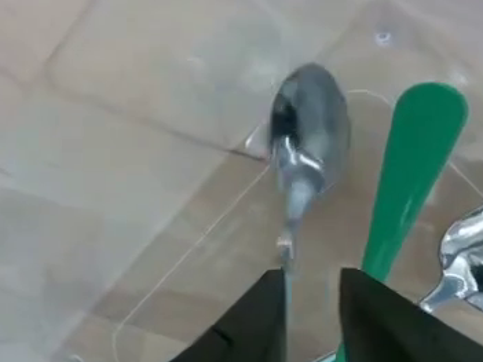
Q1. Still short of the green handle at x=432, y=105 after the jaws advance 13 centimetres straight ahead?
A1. no

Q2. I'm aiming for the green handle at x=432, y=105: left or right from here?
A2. The answer is right.

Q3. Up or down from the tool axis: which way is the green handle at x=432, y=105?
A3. Go up.

